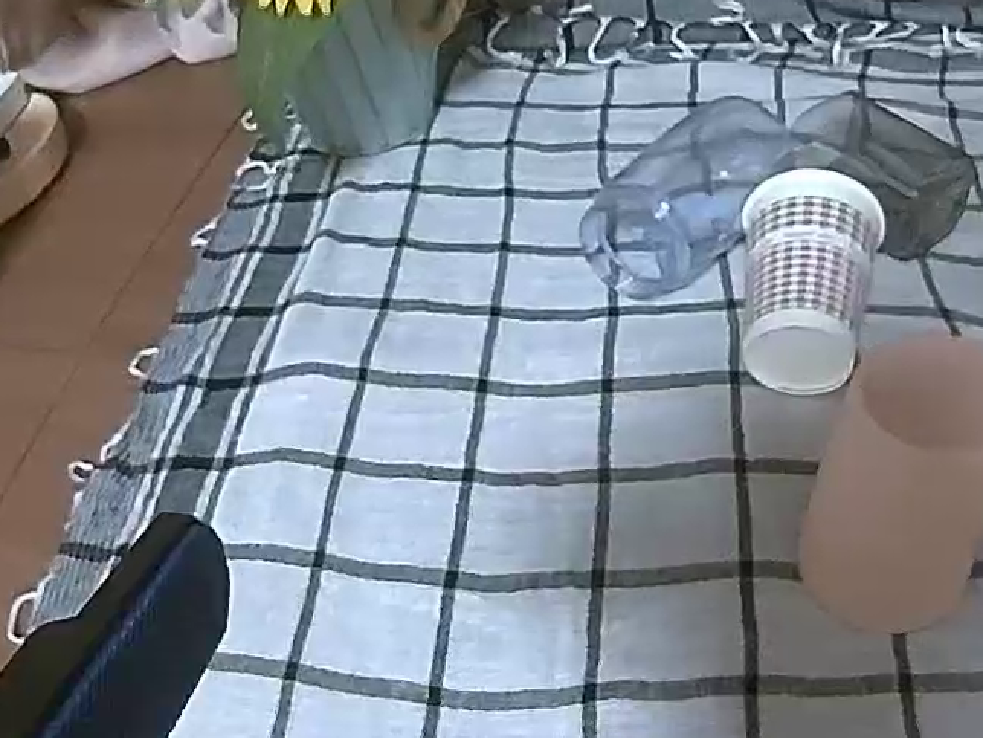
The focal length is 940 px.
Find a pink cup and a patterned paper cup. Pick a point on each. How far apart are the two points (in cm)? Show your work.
Pink cup: pixel (896, 523), depth ~ 29.8 cm
Patterned paper cup: pixel (812, 226), depth ~ 43.2 cm
Gap in the image plane ~ 10.3 cm
Depth gap = 43.2 - 29.8 = 13.4 cm
Total distance = sqrt(gap in the image plane**2 + depth gap**2) = sqrt(10.3**2 + 13.4**2) = 16.9 cm
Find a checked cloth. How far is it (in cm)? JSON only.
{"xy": [531, 709], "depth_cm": 31.6}
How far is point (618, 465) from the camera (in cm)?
40.6
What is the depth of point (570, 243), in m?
0.53
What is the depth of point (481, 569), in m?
0.36
